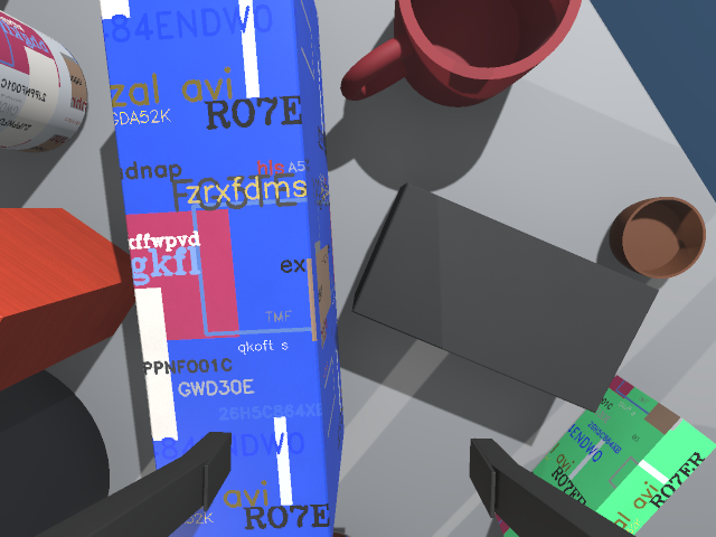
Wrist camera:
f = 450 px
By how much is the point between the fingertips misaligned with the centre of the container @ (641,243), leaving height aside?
17.7 centimetres.

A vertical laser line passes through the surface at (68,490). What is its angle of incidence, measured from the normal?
83°.

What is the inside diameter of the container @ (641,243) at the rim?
4.2 centimetres.

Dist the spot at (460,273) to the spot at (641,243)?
12.2 centimetres.

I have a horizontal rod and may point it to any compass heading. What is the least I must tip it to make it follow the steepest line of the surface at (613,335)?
0°.

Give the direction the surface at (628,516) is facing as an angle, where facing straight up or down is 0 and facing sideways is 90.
0°.

